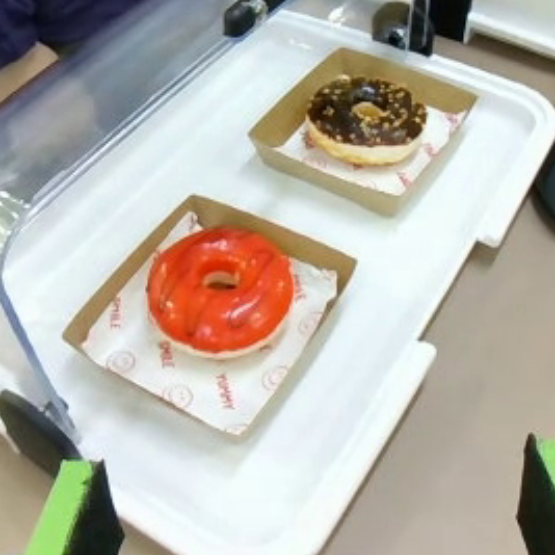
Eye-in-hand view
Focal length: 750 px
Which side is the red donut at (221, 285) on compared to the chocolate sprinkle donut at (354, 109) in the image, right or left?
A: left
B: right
A: left
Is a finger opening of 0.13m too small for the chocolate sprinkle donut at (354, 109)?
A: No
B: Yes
A: No
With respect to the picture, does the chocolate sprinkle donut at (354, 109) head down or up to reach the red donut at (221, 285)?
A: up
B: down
B: down
